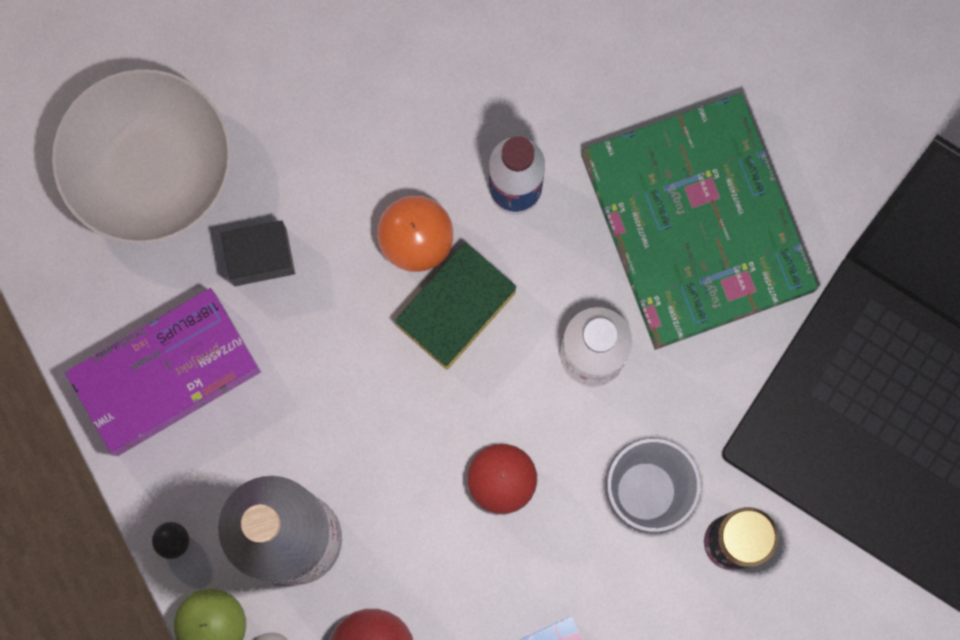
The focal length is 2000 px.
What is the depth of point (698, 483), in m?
1.820
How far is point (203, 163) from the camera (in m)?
1.954
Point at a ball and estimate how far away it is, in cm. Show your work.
Pixel: (170, 540)
Endpoints: (152, 540), (189, 540)
Span in the image = 189 - 152 = 37 px
Actual span ≈ 3.4 cm
Distance from the camera = focal length · actual span / span in the image = 2000 · 3.4 / 37 = 183.8 cm
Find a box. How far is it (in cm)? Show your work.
Pixel: (698, 221)
Endpoints: (661, 121), (736, 319)
Span in the image = √((736 - 661)² + (319 - 121)²) = 212 px
Actual span ≈ 20.6 cm
Distance from the camera = focal length · actual span / span in the image = 2000 · 20.6 / 212 = 194.3 cm
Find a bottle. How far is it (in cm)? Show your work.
Pixel: (279, 531)
Endpoints: (257, 578), (302, 487)
Span in the image = √((302 - 257)² + (578 - 487)²) = 102 px
Actual span ≈ 8.4 cm
Distance from the camera = focal length · actual span / span in the image = 2000 · 8.4 / 102 = 164.7 cm
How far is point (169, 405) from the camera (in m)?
1.888
